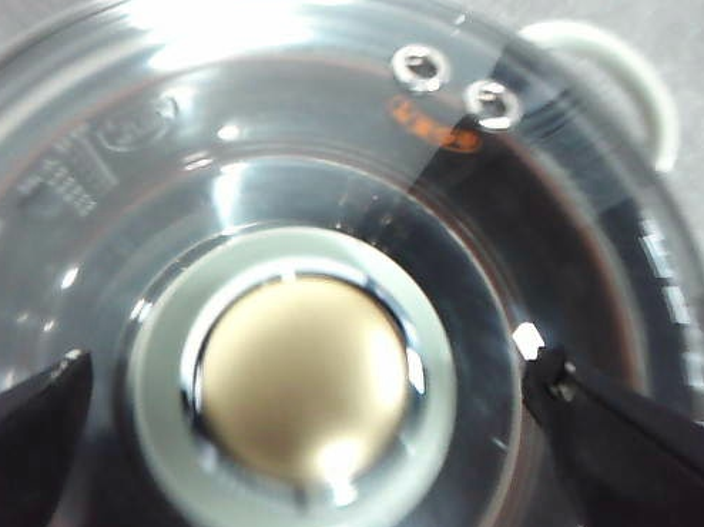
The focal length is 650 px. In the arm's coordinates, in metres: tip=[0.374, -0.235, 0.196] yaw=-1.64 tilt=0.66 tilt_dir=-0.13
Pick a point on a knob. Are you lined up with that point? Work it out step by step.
Knob: at (299, 381)
Going straight down, the gripper lands at: (312, 370)
Offset right in the picture ≈ -0.003 m
Offset up in the picture ≈ -0.002 m
Picture right, in the arm's axes = (cos(yaw), sin(yaw)) = (cos(-1.64), sin(-1.64)) = (-0.069, -0.998)
Picture up, in the arm's axes = (-sin(yaw), cos(yaw)) = (0.998, -0.069)
Move = offset right × picture right + offset up × picture up = -0.003 × (-0.069, -0.998) + (-0.002) × (0.998, -0.069) = (-0.002, 0.003) m
New position = tip + move = (0.374, -0.235) + (-0.002, 0.003) = (0.372, -0.232) m
Distance to move = √((-0.002)² + 0.003²) = 0.004 m
Lined up (within 0.02 m)? 0.004 < 0.02, so yes
